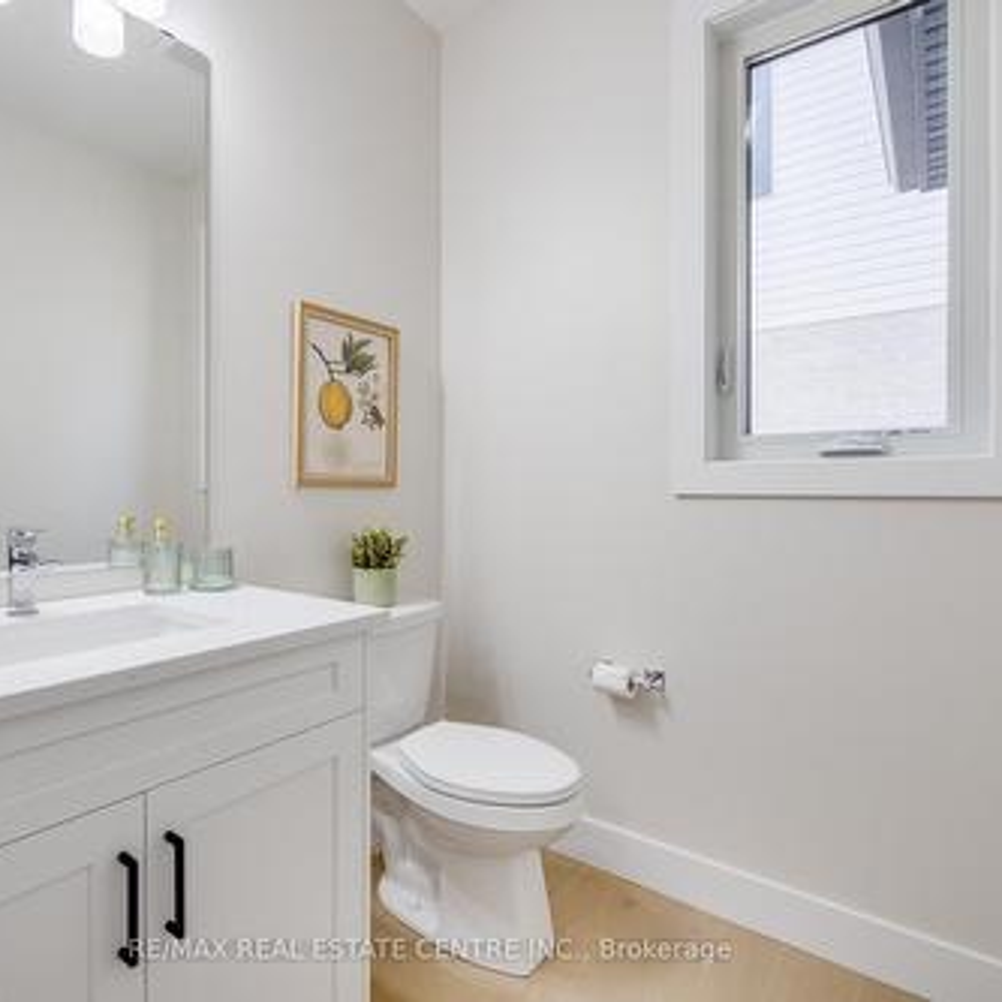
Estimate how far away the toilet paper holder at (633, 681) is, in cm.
176.6
